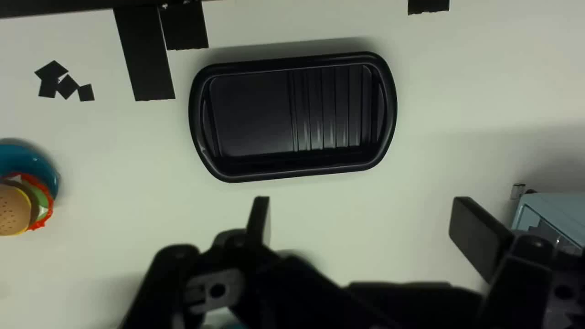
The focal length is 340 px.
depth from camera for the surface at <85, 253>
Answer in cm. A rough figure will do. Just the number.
51

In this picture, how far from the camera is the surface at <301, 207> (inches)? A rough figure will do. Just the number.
20

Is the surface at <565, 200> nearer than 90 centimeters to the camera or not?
Yep.

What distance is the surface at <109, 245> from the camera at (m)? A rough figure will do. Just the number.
0.51

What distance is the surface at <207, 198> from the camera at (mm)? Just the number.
485

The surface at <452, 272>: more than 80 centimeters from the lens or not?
Nope.

